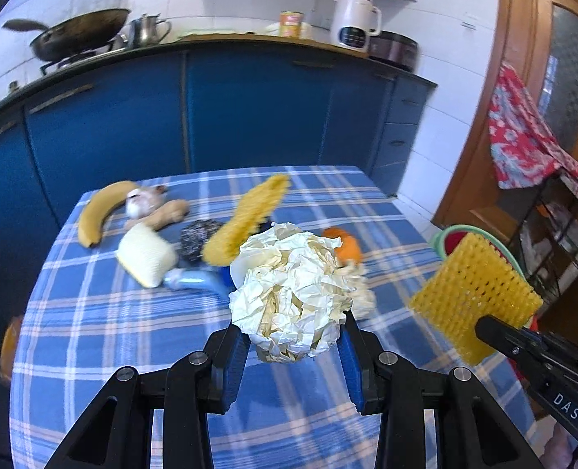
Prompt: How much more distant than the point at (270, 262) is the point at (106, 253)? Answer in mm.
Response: 150

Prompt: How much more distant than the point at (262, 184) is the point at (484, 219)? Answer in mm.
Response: 866

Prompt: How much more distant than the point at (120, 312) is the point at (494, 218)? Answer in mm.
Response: 818

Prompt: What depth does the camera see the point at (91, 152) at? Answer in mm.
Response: 403

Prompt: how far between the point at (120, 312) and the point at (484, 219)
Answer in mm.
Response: 1523

